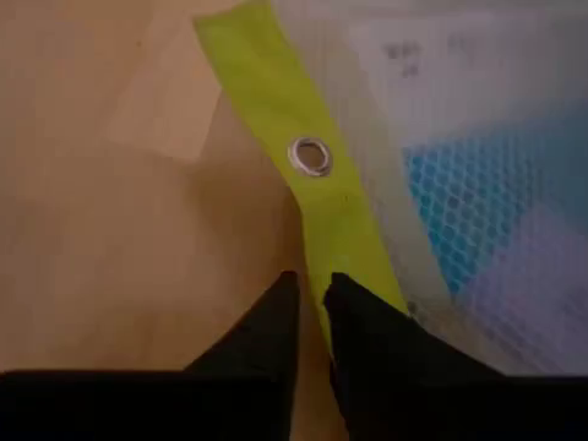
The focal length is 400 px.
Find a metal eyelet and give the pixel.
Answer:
(308, 156)

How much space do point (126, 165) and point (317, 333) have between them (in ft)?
0.38

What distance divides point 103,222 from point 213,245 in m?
0.05

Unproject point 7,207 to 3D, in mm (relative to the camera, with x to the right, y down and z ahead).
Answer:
(-117, -5, 155)

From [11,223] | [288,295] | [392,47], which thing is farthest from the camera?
[392,47]

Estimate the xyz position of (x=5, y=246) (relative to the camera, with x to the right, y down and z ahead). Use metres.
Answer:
(-0.115, 0.011, 0.152)

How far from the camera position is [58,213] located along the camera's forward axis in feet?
0.53

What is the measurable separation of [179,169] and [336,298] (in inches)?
4.60

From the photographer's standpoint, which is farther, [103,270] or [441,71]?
[441,71]

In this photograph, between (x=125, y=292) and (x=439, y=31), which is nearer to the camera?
(x=125, y=292)

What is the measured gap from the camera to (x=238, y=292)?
0.18m

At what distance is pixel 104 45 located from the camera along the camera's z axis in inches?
7.30

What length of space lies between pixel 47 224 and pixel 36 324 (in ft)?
0.13

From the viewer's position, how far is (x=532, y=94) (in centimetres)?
22.5

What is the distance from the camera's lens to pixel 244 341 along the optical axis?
6.7 cm

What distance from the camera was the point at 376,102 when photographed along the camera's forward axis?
0.669ft

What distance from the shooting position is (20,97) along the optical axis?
0.548ft

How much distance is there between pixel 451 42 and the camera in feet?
0.73
